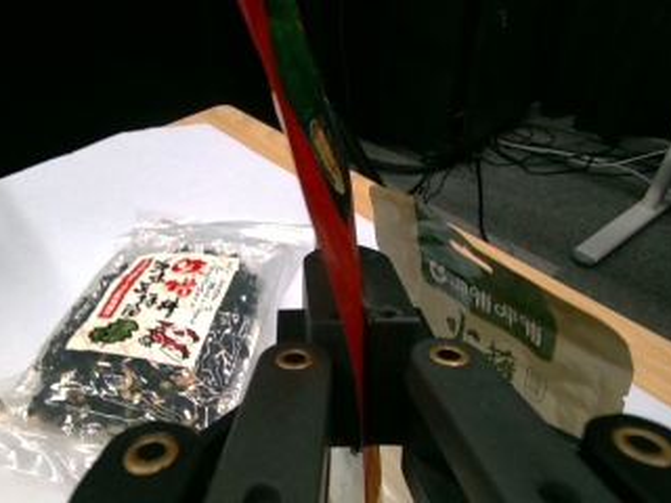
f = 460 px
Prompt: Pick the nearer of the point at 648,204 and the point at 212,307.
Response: The point at 212,307.

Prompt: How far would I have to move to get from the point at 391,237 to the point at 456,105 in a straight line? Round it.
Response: 1.52 m.

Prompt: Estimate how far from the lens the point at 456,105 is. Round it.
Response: 1.61 m.

